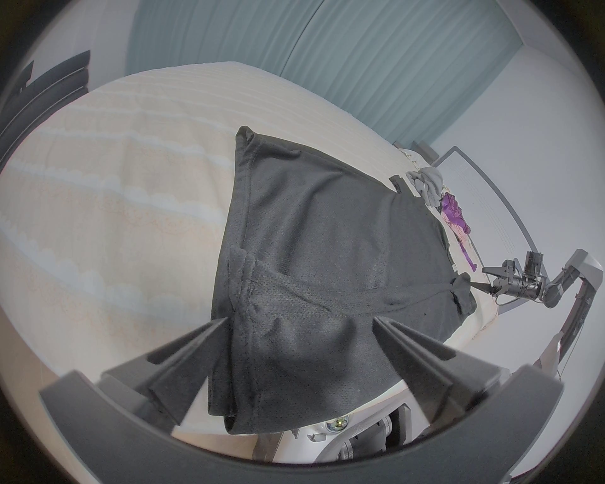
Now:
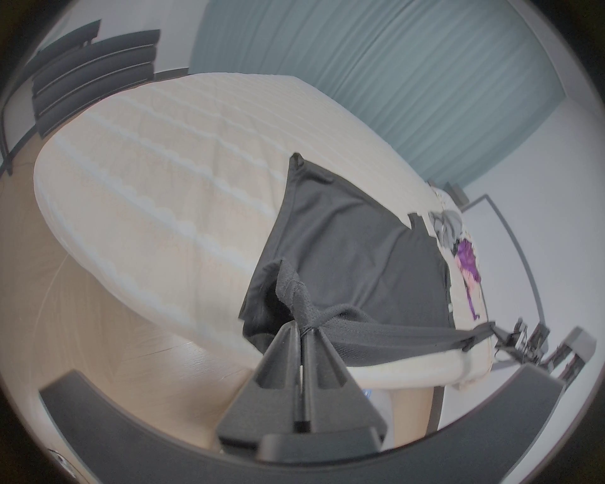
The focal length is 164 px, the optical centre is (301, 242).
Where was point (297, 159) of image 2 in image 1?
[245, 134]
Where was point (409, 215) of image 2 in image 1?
[391, 179]
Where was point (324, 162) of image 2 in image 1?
[282, 134]
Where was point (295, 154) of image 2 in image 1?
[242, 129]
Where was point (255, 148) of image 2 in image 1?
[184, 134]
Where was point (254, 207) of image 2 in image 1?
[188, 215]
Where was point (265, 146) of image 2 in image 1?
[200, 128]
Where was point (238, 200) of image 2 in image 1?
[161, 211]
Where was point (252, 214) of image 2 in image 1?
[186, 227]
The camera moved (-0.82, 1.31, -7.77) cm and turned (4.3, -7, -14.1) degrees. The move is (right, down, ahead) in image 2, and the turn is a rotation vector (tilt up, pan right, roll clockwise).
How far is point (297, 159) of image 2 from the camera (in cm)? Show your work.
Match in image 1: (245, 134)
Lens distortion: too large to triangulate
Estimated depth ≈ 28.3 cm
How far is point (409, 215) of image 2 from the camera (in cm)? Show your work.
Match in image 1: (391, 179)
Lens distortion: too large to triangulate
Estimated depth ≈ 47.9 cm
